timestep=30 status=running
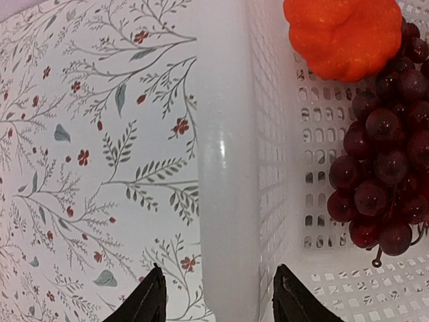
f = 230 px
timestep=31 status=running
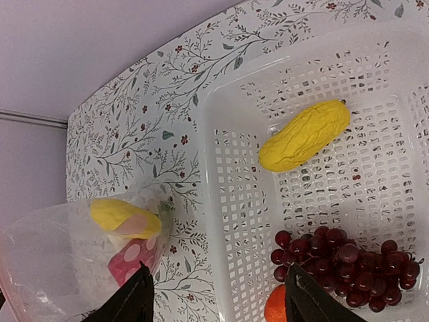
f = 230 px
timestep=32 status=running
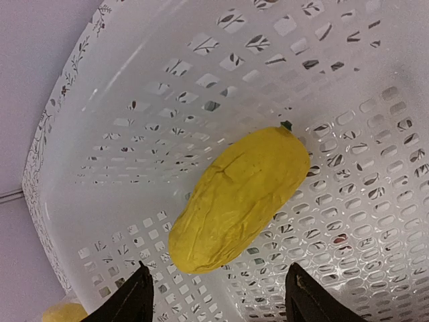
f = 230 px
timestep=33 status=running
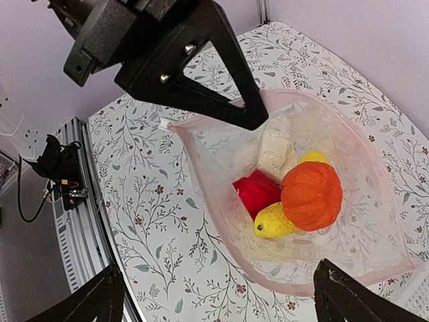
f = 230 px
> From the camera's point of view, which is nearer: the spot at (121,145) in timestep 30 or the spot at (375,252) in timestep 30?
the spot at (375,252) in timestep 30
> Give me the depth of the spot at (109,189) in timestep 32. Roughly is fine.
about 6in
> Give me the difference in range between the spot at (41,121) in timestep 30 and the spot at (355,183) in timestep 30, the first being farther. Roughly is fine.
about 4in
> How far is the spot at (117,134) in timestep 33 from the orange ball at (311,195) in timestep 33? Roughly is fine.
about 20in
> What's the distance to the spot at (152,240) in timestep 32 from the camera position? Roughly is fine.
about 6in
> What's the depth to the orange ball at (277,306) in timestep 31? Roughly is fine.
about 8in
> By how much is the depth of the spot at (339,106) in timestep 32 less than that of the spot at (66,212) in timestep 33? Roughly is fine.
14in
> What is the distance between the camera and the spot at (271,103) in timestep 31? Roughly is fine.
about 10in
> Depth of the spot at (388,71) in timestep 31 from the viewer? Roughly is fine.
about 8in
